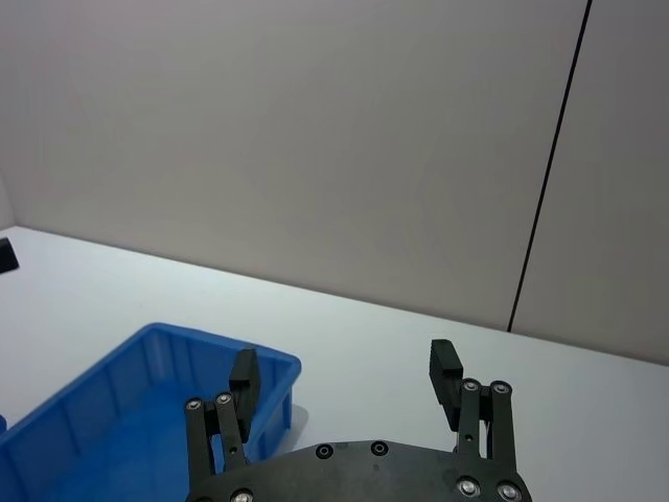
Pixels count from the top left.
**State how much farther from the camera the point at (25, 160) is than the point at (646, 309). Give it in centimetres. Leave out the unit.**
29.9

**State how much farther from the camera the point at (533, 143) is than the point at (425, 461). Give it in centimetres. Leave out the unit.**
36.7

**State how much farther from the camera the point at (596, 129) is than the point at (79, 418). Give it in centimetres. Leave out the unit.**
8.3

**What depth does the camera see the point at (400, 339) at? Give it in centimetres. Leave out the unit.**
53.8

